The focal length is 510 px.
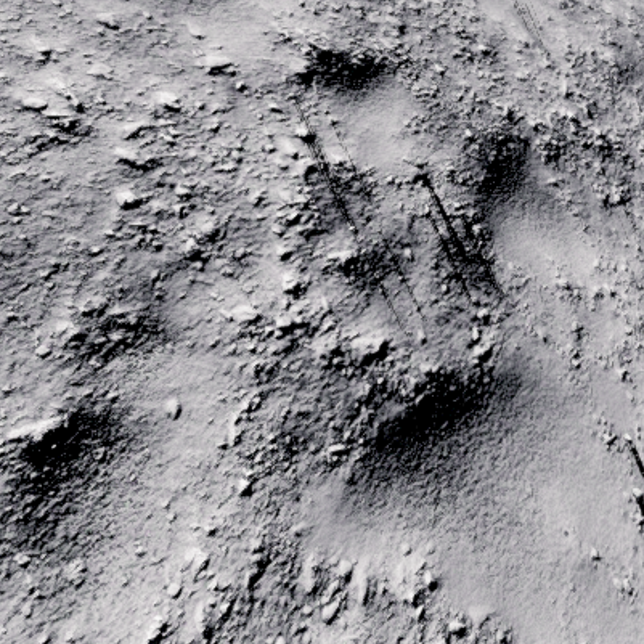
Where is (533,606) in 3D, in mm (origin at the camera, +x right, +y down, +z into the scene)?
(841, 1099, 2132)

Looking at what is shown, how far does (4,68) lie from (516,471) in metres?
2.66

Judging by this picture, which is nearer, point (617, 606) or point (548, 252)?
point (617, 606)

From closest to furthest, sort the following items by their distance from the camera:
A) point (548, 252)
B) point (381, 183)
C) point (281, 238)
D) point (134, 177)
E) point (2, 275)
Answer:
point (2, 275) → point (134, 177) → point (281, 238) → point (381, 183) → point (548, 252)

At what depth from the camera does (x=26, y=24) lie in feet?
6.64

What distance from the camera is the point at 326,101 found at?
2.62 meters

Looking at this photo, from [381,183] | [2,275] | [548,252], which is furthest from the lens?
[548,252]

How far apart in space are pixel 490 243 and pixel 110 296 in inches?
77.7

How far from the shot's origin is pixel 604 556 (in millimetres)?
2365

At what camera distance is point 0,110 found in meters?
1.88

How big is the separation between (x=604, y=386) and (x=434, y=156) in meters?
1.58

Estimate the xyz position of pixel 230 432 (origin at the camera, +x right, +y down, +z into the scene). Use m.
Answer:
(-0.31, 0.37, 1.87)

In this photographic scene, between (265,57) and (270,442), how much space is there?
190cm

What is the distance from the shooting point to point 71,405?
1.70 metres

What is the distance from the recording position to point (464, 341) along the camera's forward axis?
2469mm

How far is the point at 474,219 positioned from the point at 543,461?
130cm

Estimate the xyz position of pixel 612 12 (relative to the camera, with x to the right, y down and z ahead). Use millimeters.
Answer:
(3240, -3441, 5128)

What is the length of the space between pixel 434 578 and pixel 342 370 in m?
0.82

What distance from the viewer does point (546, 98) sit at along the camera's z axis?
12.0ft

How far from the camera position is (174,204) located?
2061 millimetres

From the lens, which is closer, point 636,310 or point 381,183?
point 381,183

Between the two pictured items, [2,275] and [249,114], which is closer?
[2,275]

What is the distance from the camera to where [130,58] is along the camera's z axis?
218 cm
